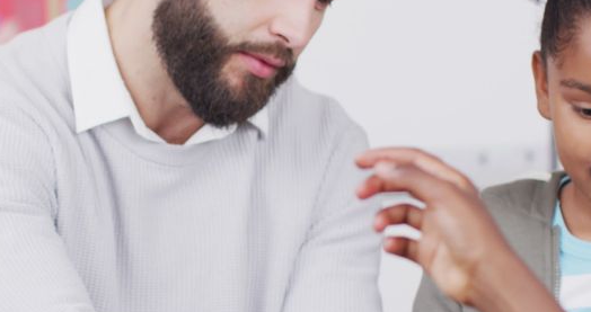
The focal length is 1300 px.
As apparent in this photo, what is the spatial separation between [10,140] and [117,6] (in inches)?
15.8

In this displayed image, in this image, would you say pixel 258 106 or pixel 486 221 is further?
pixel 258 106

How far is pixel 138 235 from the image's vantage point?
1.86 m

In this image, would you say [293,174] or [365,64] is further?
[365,64]

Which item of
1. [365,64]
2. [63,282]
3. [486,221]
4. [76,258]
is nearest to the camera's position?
[486,221]

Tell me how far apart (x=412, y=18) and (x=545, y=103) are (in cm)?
192

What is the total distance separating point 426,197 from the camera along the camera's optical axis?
1.15 meters

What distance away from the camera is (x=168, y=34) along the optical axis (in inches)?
75.4

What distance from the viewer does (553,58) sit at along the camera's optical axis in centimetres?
205

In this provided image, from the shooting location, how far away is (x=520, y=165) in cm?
406

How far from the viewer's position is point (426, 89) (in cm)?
403

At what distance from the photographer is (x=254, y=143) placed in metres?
1.99

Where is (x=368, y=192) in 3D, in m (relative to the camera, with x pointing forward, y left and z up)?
(1.19, -0.07, -0.03)

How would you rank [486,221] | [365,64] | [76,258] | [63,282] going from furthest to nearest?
[365,64], [76,258], [63,282], [486,221]

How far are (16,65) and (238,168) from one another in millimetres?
365

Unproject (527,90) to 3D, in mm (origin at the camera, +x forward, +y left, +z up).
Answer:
(4062, -703, 198)

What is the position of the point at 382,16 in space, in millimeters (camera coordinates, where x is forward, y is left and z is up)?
(3998, -262, 422)

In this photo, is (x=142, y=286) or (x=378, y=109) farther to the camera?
(x=378, y=109)

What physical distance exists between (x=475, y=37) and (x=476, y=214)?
2.96 meters

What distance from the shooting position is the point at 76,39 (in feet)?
6.26

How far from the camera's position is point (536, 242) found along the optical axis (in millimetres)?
2065

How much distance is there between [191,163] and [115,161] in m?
0.12

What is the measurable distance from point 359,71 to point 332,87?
0.10 metres
